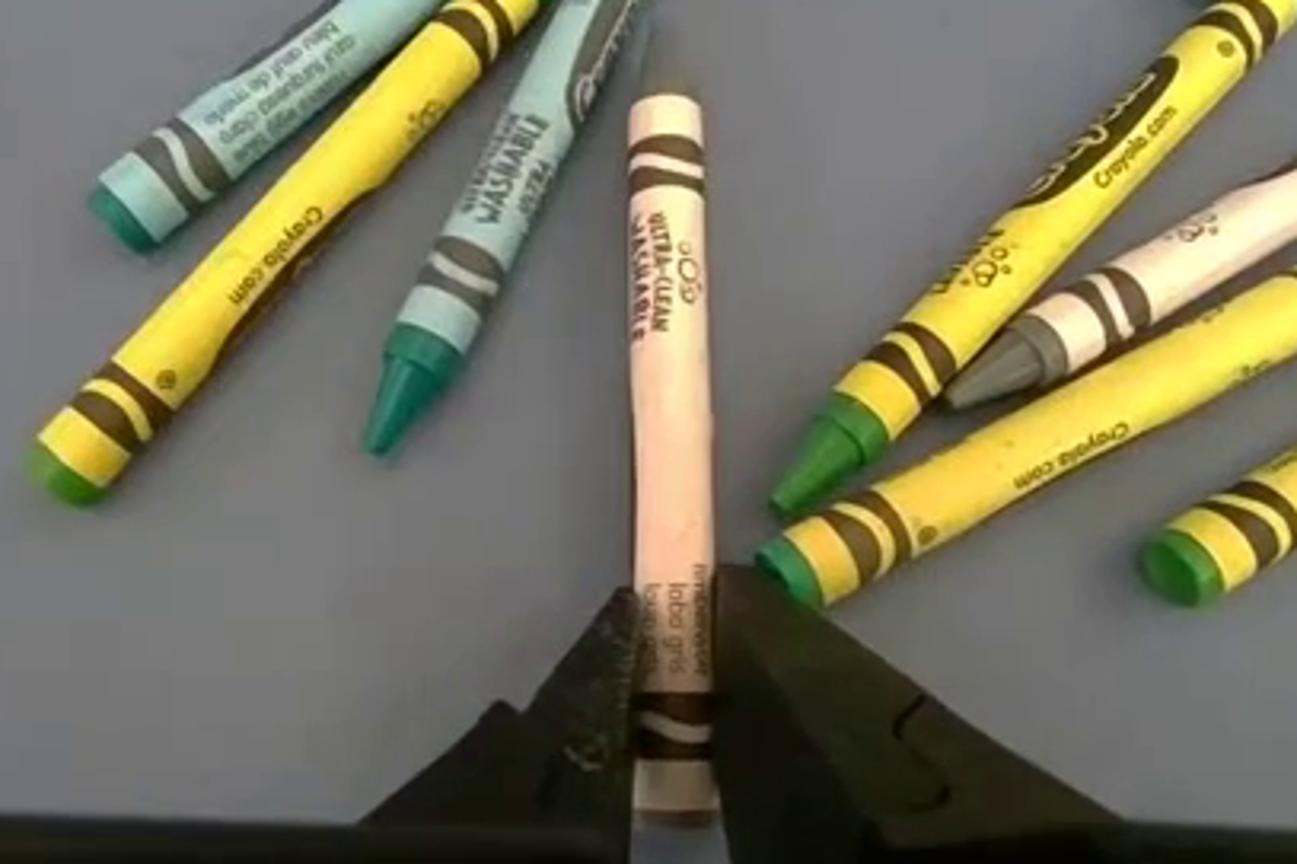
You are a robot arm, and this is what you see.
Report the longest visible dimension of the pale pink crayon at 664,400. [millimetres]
72 mm

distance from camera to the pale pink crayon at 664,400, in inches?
3.9 in

